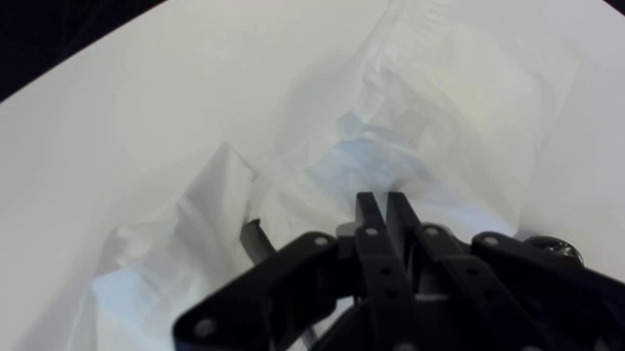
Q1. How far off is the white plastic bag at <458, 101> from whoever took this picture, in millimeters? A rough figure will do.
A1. About 194 millimeters.

